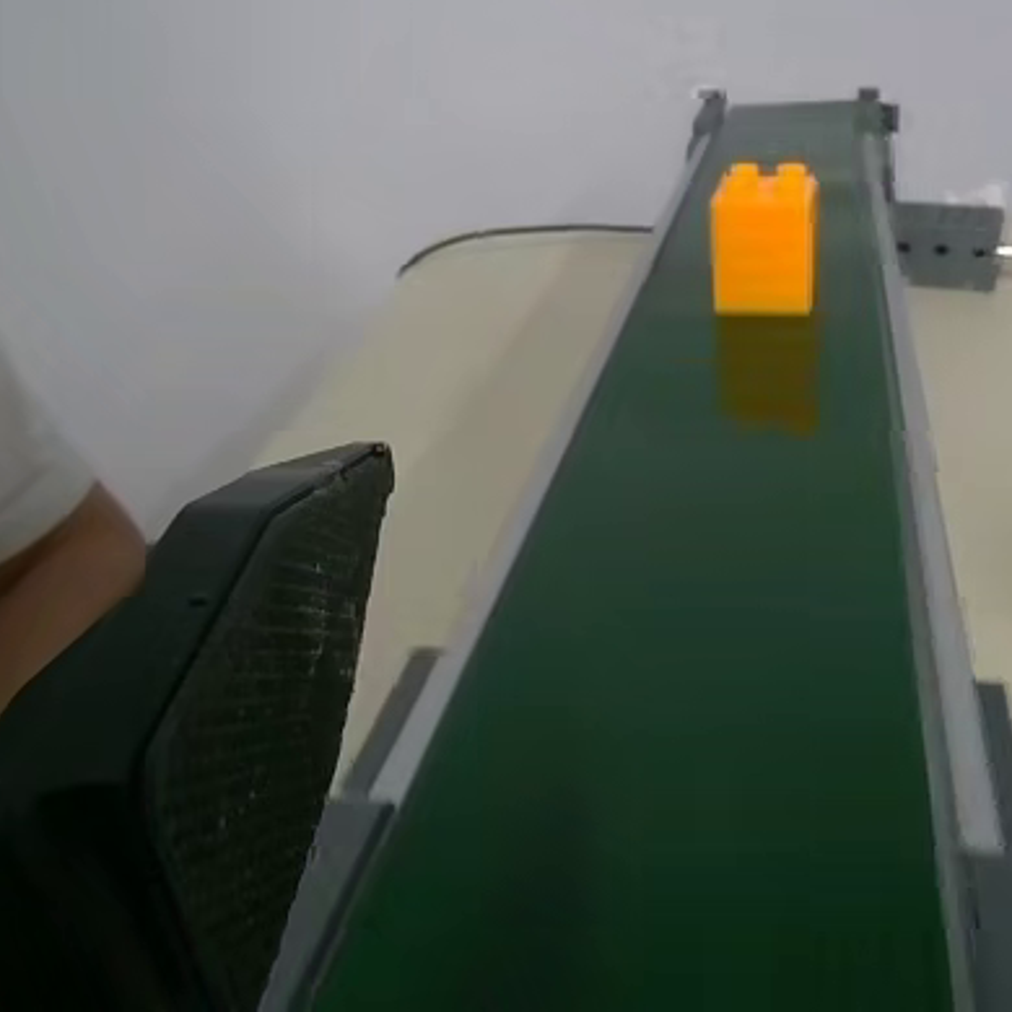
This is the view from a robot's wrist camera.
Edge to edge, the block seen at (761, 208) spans 1.1 in.
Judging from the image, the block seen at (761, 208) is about 1.6 in long.
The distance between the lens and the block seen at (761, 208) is 11.2 in.
